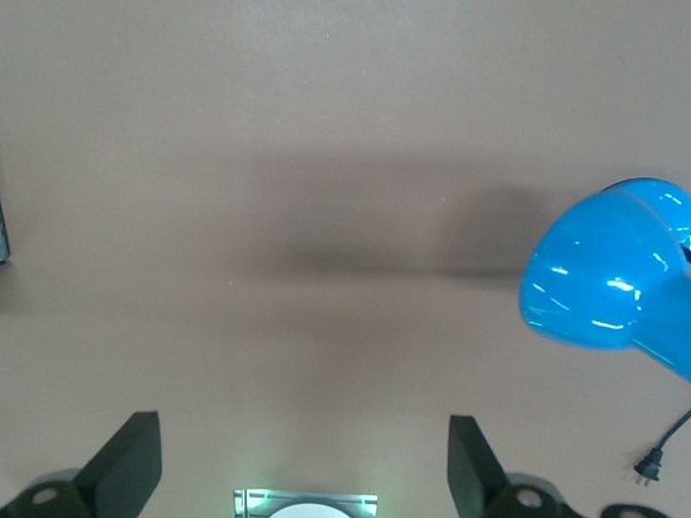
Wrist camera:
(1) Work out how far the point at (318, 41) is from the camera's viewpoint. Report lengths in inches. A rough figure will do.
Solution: Close to 18 in.
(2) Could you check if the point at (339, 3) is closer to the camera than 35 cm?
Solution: no
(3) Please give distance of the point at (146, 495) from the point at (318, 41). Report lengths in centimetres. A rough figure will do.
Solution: Somewhere around 43 cm.
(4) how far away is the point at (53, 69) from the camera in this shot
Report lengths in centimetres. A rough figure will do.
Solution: It's roughly 48 cm from the lens.
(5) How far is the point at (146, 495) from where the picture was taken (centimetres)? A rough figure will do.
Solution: Roughly 14 cm.
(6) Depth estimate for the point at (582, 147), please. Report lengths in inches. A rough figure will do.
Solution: The camera is 20 in from the point at (582, 147).
